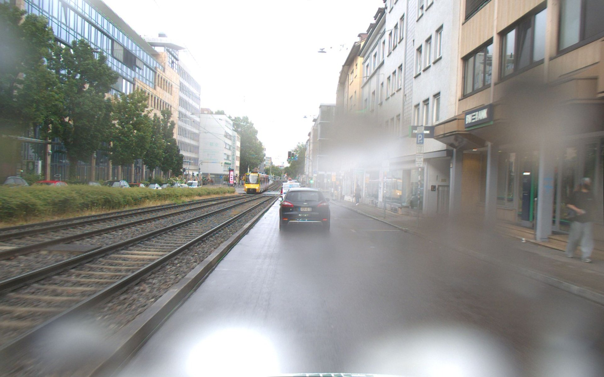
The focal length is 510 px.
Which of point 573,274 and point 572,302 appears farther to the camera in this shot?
point 573,274

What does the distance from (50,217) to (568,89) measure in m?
16.0

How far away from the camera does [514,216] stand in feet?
56.3

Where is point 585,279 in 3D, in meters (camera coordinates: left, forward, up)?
(-4.45, 8.11, -1.43)

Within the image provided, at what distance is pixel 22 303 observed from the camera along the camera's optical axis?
648cm

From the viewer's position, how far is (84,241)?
1303 cm

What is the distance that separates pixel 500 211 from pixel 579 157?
5166 mm

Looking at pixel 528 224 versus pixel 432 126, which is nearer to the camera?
pixel 528 224

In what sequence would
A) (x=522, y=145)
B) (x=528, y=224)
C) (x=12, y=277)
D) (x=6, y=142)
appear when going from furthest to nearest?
(x=6, y=142) → (x=522, y=145) → (x=528, y=224) → (x=12, y=277)

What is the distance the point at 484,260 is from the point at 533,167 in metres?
5.81

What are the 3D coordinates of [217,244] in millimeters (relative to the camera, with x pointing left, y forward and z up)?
(2257, 12867, -1418)

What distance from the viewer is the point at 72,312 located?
18.3 feet

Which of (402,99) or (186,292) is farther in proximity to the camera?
(402,99)

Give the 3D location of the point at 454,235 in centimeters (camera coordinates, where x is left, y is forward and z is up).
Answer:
(-456, 1567, -146)

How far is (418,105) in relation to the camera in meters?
26.1

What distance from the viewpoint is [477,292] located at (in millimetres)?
7476

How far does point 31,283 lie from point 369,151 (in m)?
37.2

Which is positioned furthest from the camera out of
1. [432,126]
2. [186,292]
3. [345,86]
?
[345,86]

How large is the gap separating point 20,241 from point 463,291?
10.6m

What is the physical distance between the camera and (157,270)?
912 cm

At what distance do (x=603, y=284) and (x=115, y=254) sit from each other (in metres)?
9.13

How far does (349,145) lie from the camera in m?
57.9

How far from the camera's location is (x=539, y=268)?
30.2ft
